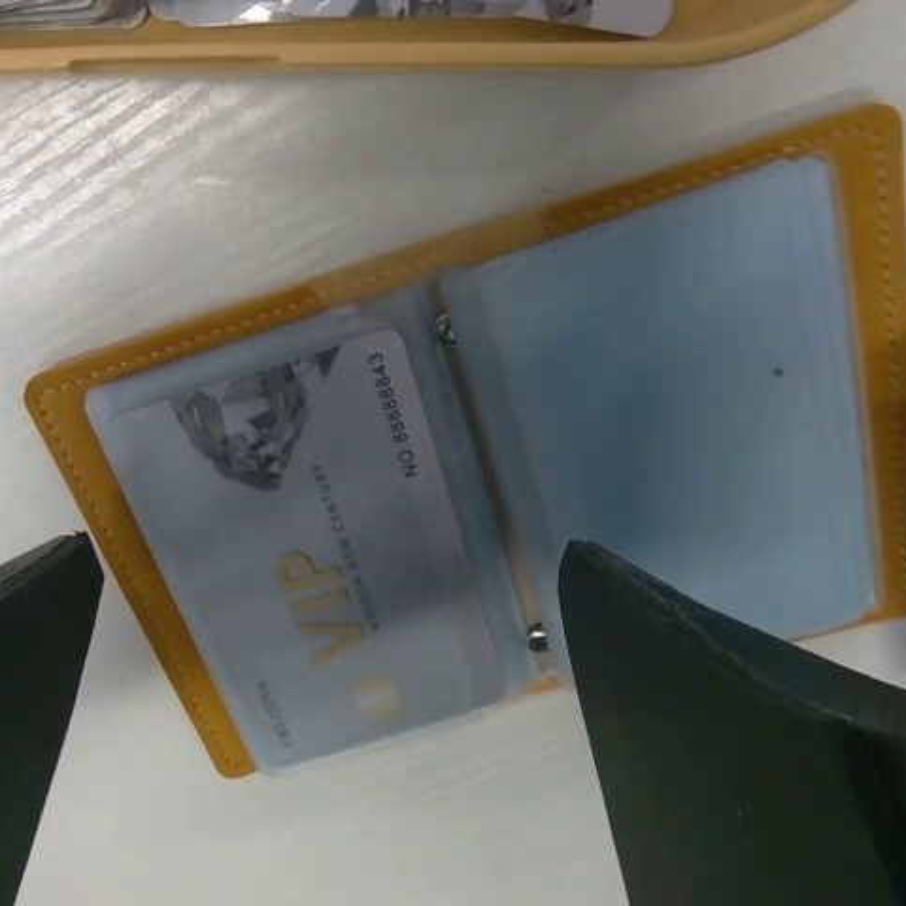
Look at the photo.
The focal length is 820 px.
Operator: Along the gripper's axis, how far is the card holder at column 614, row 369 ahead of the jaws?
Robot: About 0.02 m.
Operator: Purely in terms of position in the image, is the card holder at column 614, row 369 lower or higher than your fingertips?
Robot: Higher.
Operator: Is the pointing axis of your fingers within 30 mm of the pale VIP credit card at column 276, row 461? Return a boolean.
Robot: True
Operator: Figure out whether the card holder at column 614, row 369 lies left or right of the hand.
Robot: Right.
